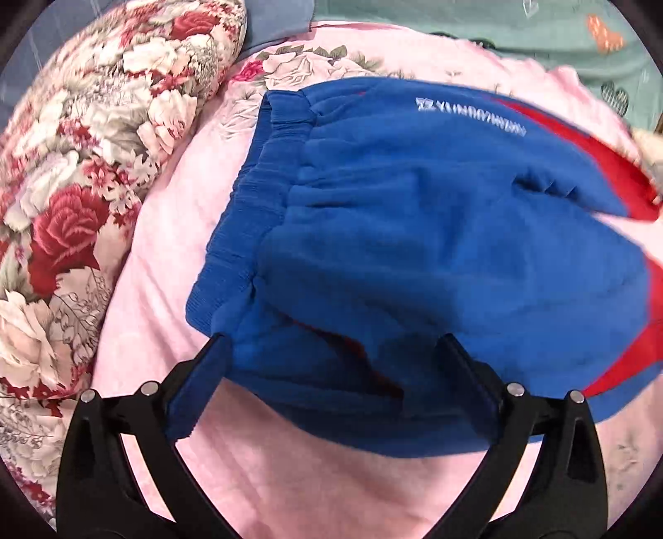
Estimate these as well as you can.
**How far into the scene is the pink bed sheet at (289, 477), counting from the camera?**
Roughly 0.093 metres from the viewpoint.

**Tell me how far into the scene the pants at (414, 232) sits, measured from the camera.**
The depth is 0.124 metres.

**What depth would a depth sensor at the camera report for the point at (344, 384)?**
About 0.105 metres.

**Say the depth of the point at (150, 111).**
I'd estimate 0.150 metres.

